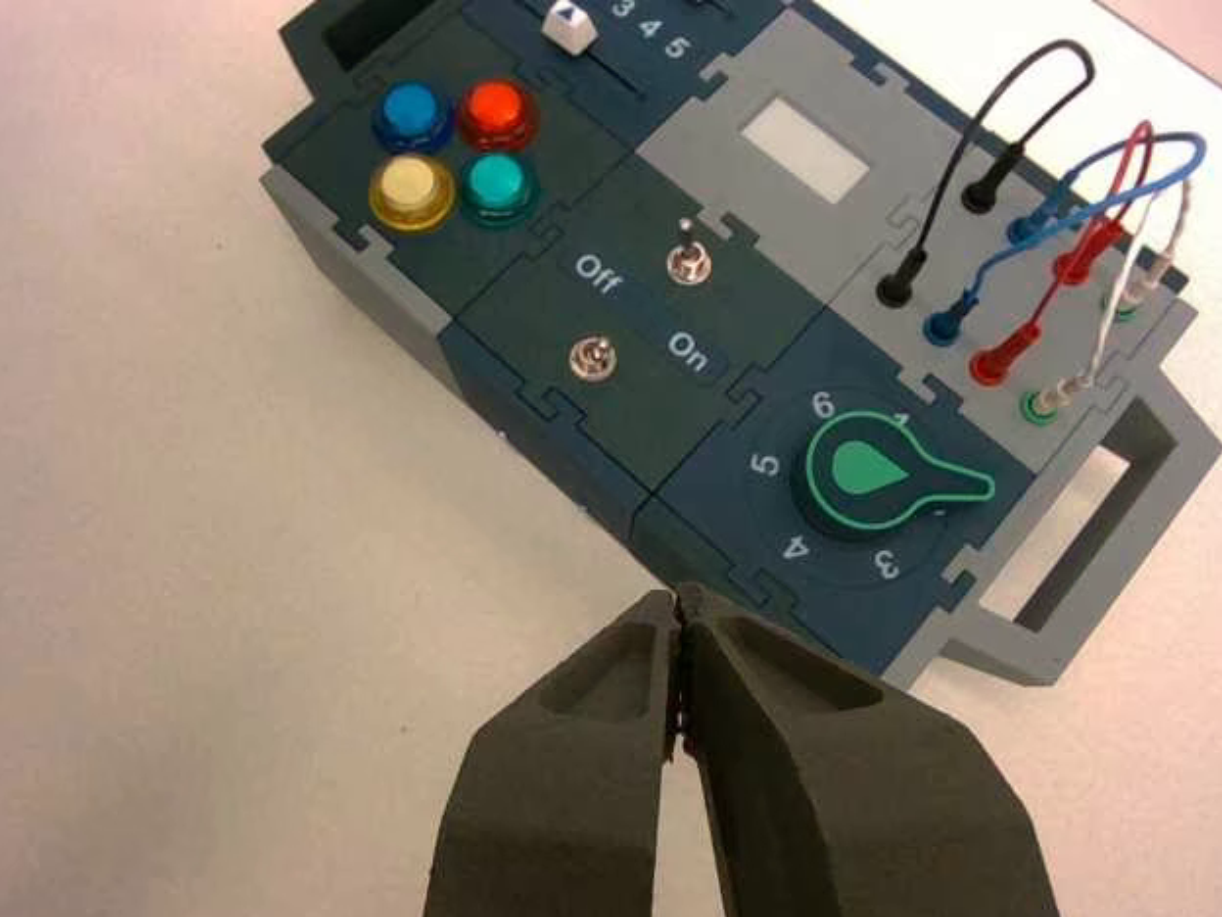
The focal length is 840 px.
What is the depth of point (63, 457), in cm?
38.5
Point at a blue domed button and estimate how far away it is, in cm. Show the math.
Location: (412, 116)
Opposite edges: (375, 117), (449, 117)
Span in pixels = 449 - 375 = 74 px
True span ≈ 2.9 cm
Depth = focal length · true span / span in pixels = 840 · 2.9 / 74 = 32.9 cm
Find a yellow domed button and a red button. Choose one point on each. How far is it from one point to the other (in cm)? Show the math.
Yellow domed button: pixel (412, 187), depth ≈ 31.7 cm
Red button: pixel (498, 112), depth ≈ 32.6 cm
Difference in the image plane ≈ 4.5 cm
Depth difference = 32.6 - 31.7 = 0.9 cm
Straight-line distance = √(difference in the image plane² + depth difference²) = √(4.5² + 0.9²) = 4.6 cm
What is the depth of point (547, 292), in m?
0.32
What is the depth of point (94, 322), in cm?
40.3
